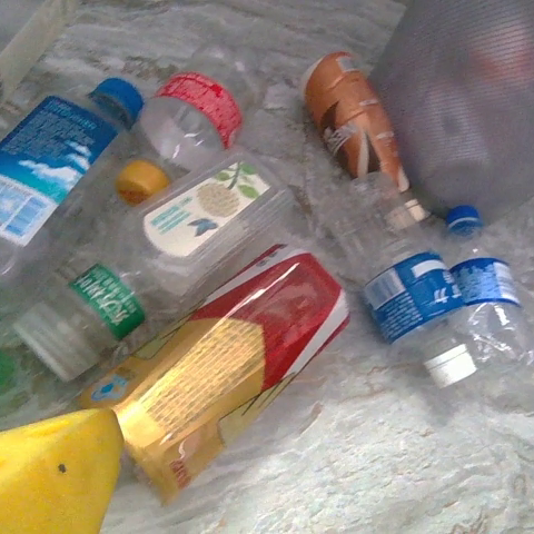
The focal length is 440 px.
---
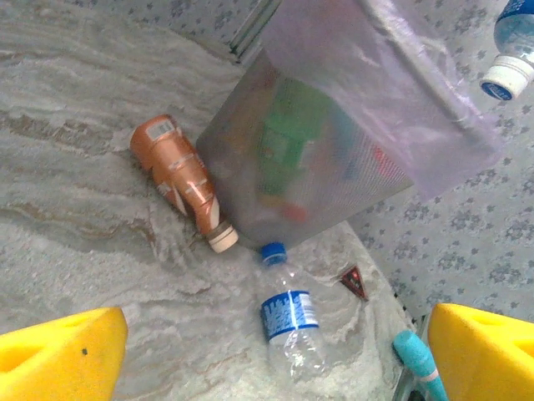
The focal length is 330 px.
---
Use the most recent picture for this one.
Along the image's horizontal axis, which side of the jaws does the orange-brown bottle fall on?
left
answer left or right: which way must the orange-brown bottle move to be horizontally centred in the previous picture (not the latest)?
left
